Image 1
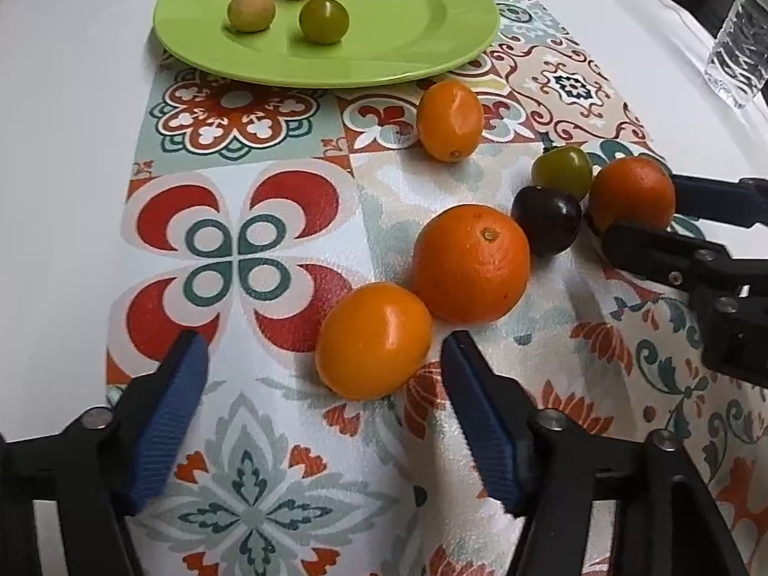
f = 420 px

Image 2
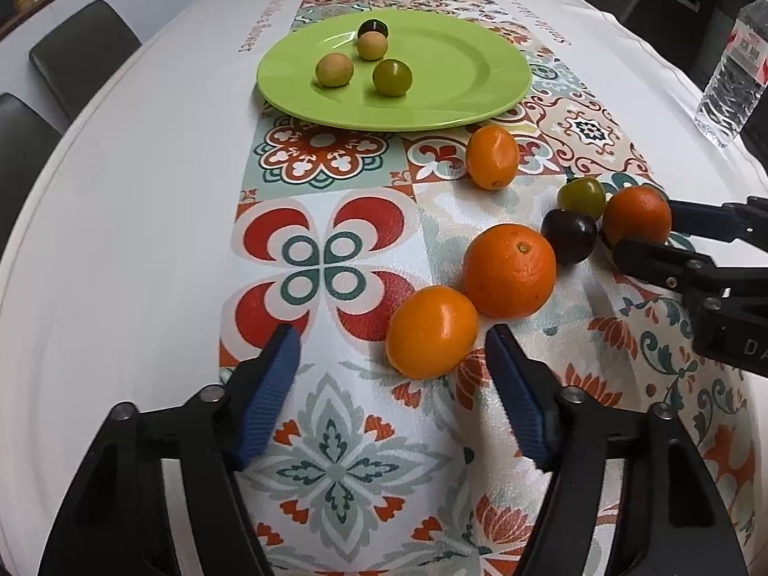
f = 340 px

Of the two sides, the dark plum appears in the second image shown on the right.
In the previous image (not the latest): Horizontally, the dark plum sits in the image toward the right.
